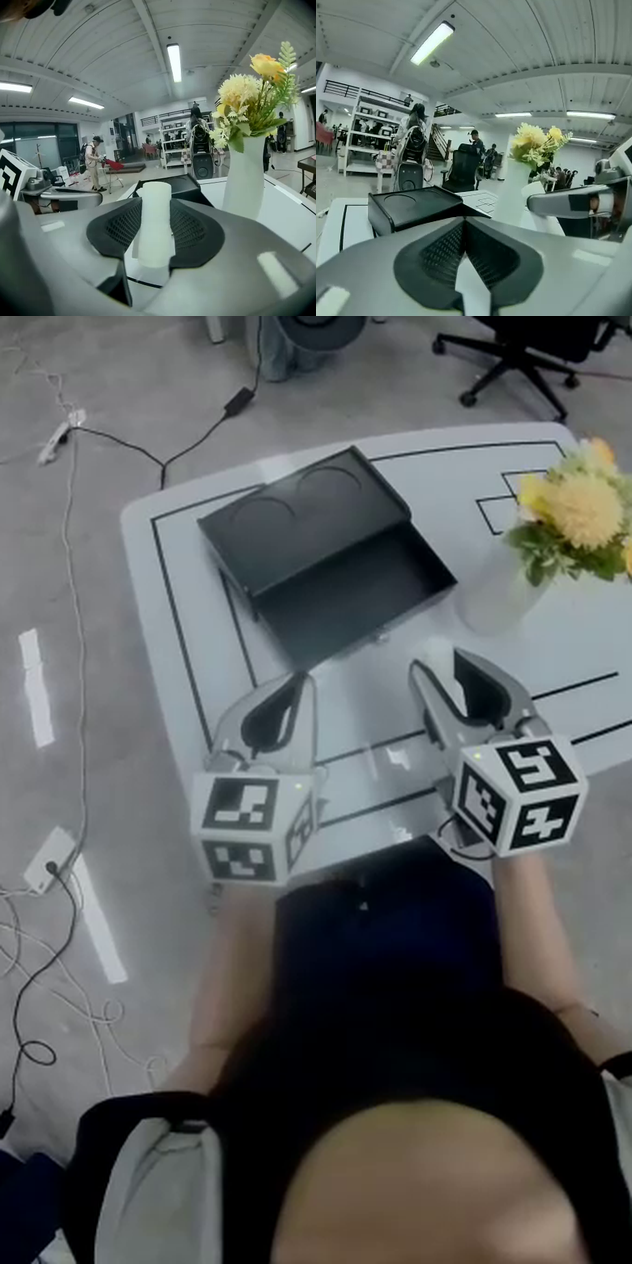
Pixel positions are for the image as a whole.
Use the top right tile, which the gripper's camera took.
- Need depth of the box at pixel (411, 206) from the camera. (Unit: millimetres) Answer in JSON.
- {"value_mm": 272}
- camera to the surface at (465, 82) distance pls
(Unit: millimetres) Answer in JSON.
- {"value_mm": 3023}
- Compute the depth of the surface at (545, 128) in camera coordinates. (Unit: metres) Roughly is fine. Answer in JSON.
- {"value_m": 4.73}
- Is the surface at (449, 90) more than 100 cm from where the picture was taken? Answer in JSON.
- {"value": true}
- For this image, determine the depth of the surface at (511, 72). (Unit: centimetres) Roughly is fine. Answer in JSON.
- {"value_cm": 229}
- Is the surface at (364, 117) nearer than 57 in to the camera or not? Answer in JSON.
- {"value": false}
